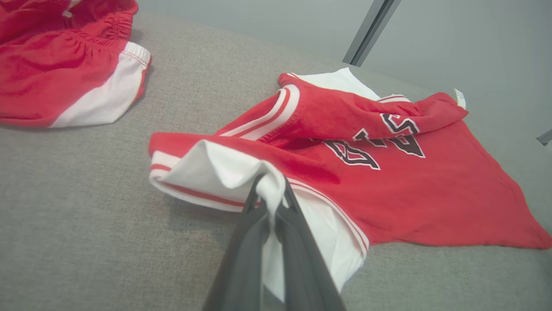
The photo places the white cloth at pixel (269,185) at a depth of 8.9 centimeters.
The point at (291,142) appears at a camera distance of 18.7 centimeters.
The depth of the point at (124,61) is 19.0 centimeters.
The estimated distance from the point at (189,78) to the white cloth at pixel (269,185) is 19.1 centimeters.
